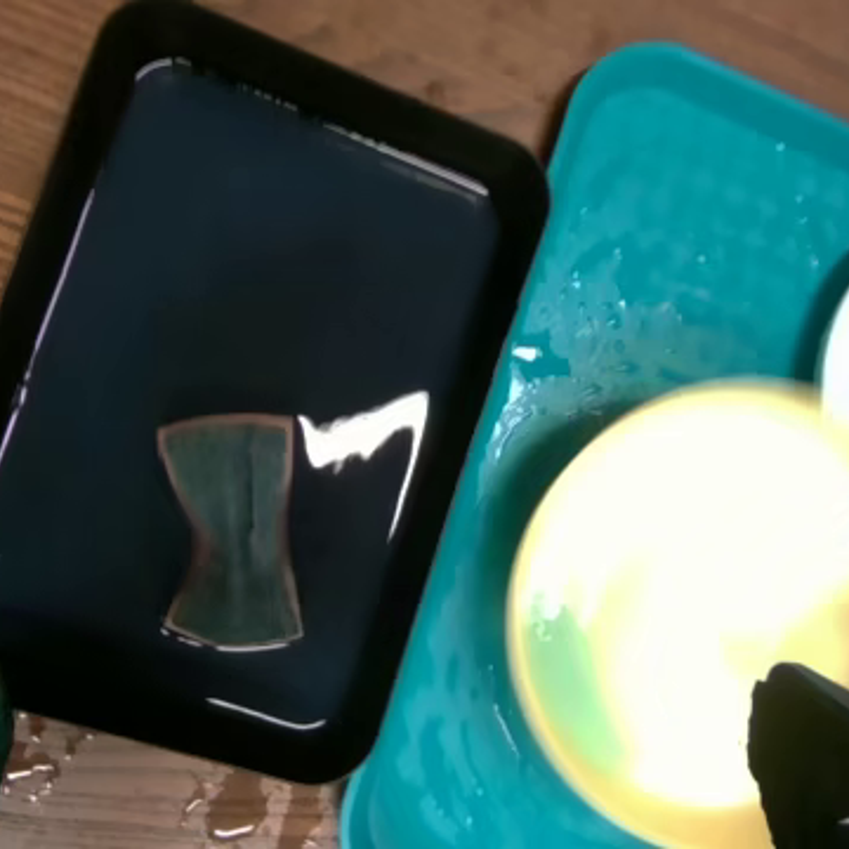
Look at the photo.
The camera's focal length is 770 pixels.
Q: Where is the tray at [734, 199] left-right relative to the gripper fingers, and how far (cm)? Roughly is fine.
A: 17 cm right to line up with the tray at [734, 199].
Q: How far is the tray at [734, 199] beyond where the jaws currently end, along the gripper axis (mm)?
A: It's 309 mm.
